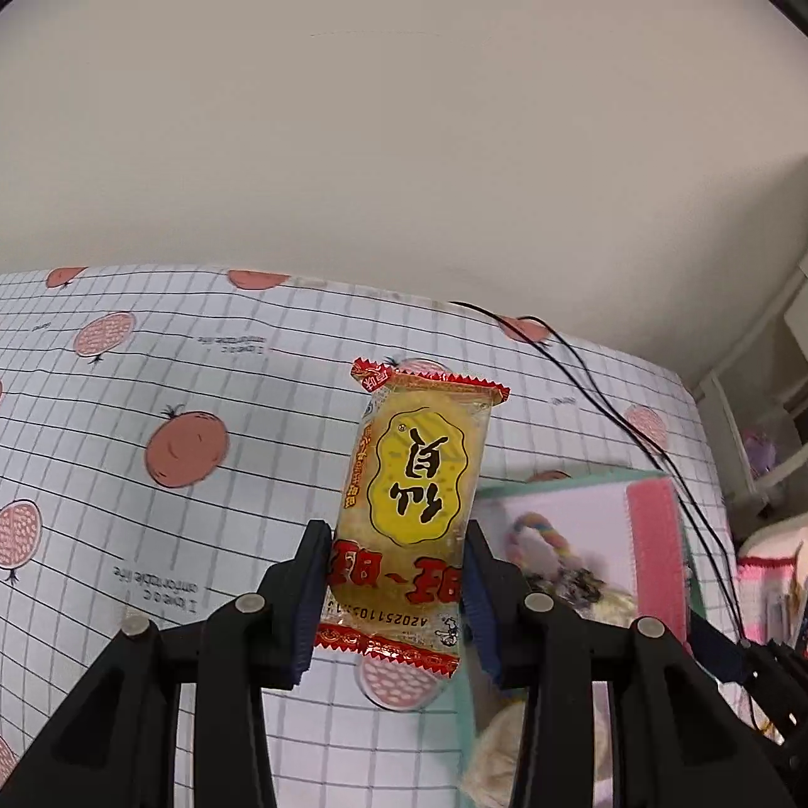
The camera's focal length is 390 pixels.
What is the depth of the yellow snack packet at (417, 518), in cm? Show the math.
Actual size ≈ 3.7 cm
Endpoints: (341, 504), (466, 527)
Apparent size = √((466 - 341)² + (527 - 504)²) = 127 px
Depth = focal length · actual size / apparent size = 390 · 3.7 / 127 = 11.4 cm
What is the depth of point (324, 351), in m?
0.33
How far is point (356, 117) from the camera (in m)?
0.27
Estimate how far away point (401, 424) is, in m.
0.12
